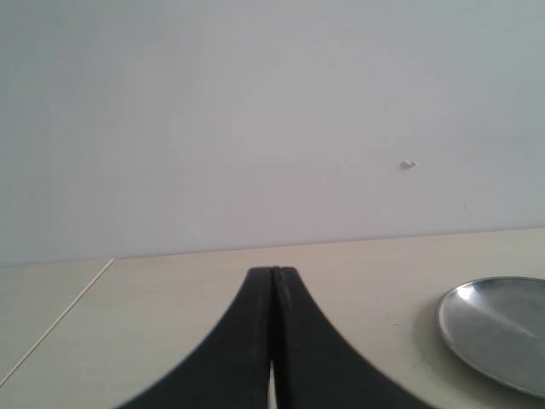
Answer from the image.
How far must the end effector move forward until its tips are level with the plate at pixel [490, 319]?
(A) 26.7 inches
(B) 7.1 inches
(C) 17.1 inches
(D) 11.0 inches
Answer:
(D)
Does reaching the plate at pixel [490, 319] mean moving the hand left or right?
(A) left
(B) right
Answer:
(B)
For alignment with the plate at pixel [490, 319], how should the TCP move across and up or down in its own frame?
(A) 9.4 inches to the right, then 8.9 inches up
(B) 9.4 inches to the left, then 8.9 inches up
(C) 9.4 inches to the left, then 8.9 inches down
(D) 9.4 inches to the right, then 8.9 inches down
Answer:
(D)
